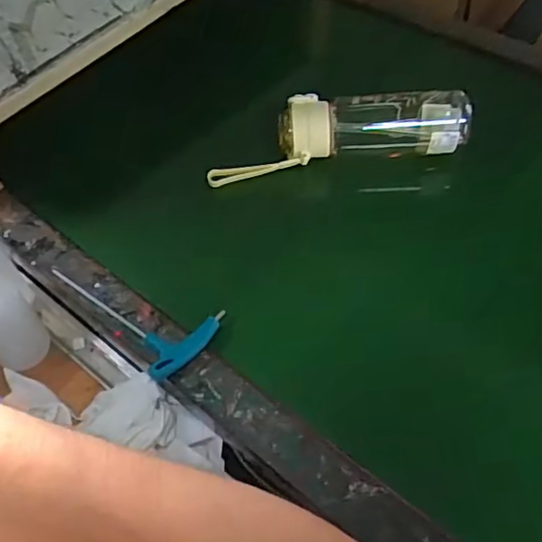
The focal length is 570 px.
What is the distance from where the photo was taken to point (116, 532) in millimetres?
204

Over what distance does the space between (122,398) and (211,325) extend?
0.418 ft

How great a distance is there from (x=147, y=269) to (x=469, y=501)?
1.952 feet

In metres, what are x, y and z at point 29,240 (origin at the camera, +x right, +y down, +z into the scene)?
(-0.279, -0.035, 0.655)

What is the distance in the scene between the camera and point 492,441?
1.566 feet

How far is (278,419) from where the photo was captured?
20.15 inches

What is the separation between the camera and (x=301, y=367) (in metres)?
0.739

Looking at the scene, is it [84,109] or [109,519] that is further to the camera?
[84,109]

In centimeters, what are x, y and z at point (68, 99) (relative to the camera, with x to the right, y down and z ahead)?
(-33.0, -28.1, 92.8)

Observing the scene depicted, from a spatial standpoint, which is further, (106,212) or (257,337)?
(106,212)

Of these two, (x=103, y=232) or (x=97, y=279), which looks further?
(x=103, y=232)

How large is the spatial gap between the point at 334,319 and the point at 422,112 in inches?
11.05

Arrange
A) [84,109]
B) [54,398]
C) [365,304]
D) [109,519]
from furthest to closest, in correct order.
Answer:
[84,109] > [365,304] > [54,398] > [109,519]

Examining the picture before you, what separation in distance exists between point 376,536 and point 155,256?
0.584 meters

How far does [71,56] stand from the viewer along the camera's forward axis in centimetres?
67.3

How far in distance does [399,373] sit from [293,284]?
0.734ft

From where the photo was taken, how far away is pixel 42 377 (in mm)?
661

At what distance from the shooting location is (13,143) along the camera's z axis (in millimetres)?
928

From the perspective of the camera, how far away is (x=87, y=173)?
0.934 metres

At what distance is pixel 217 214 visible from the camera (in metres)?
0.867

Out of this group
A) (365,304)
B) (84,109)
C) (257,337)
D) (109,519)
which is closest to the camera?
(109,519)

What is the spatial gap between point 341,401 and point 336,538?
43.1 cm

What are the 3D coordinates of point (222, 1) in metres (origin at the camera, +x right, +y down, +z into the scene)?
(-0.079, -0.444, 0.935)
